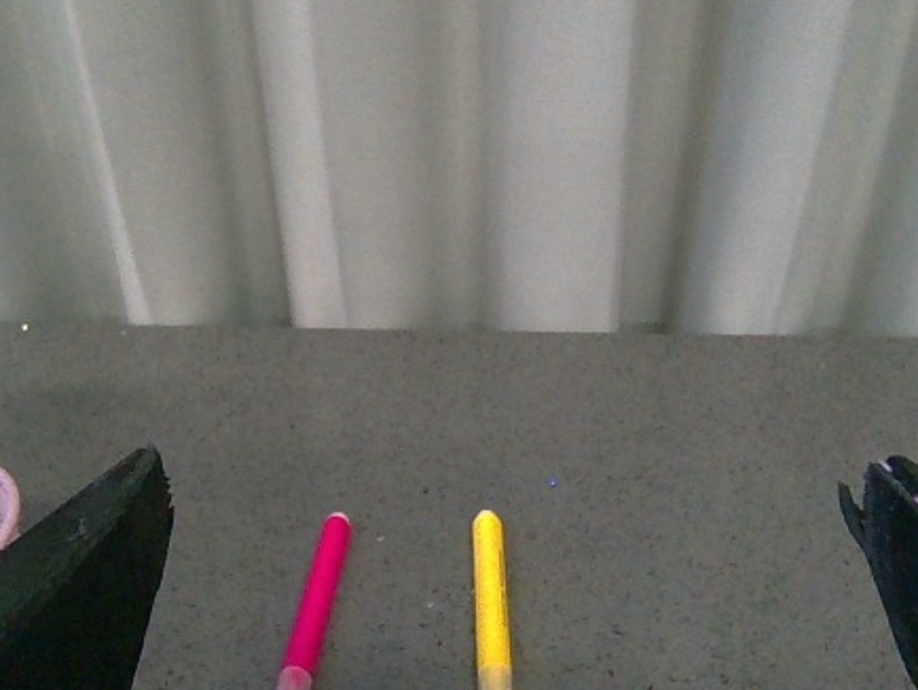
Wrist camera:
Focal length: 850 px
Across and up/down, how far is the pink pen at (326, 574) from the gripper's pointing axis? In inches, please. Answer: left: 2.5 in, then down: 10.7 in
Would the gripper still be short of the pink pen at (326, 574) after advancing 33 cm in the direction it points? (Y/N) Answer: N
